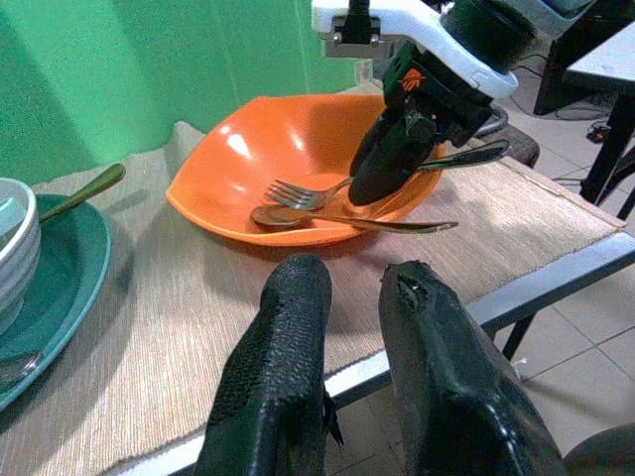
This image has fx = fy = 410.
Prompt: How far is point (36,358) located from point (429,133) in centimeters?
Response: 23.0

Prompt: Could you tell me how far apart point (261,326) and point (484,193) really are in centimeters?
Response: 27.0

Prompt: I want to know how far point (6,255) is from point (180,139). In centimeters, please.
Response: 21.5

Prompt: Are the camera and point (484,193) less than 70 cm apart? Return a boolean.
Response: True

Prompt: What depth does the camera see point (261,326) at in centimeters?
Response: 7.0

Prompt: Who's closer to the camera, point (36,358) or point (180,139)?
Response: point (36,358)

